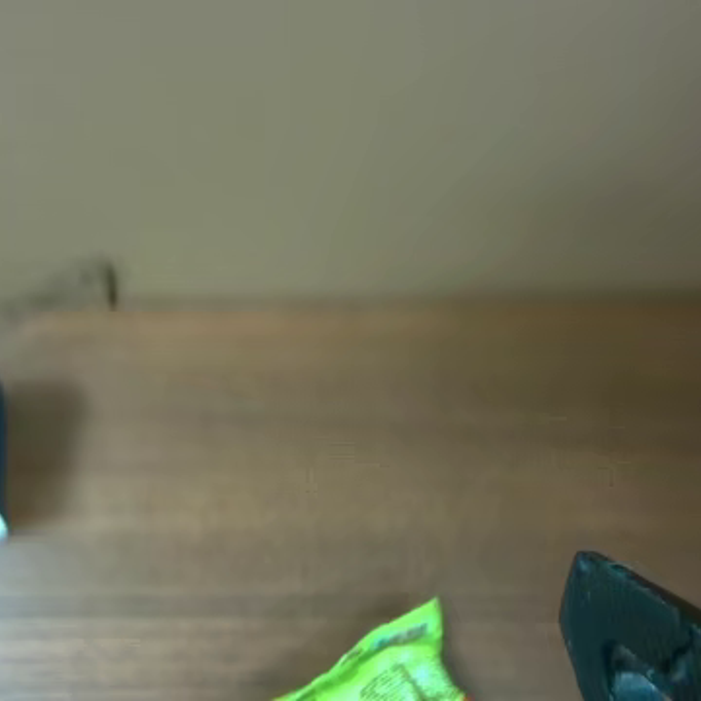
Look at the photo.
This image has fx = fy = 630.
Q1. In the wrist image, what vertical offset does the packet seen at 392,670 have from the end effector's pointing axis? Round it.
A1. Roughly 9 in down.

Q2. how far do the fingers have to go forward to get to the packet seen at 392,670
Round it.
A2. Approximately 7 in.

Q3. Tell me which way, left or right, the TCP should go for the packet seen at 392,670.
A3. Confirmed: right.

